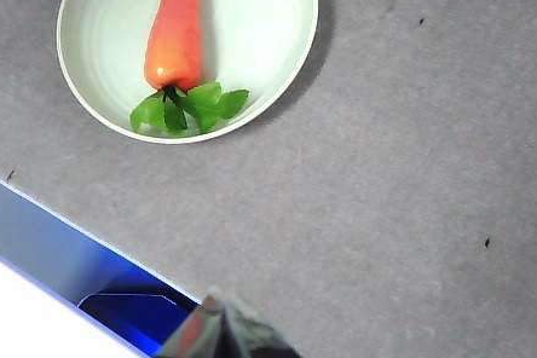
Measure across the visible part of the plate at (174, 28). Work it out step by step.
Real size ≈ 19.7 cm
Endpoints: (57, 28), (315, 28)
Size in the image = 315 − 57 = 258 px
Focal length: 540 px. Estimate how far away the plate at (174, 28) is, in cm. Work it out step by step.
Distance = focal length × real size ÷ size in the image = 540 × 19.7 ÷ 258 = 41.2 cm
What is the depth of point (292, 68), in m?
0.383
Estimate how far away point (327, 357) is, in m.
0.351
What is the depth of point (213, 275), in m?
0.377
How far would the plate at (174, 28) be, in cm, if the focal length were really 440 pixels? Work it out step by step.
Distance = focal length × real size ÷ size in the image = 440 × 19.7 ÷ 258 = 33.6 cm
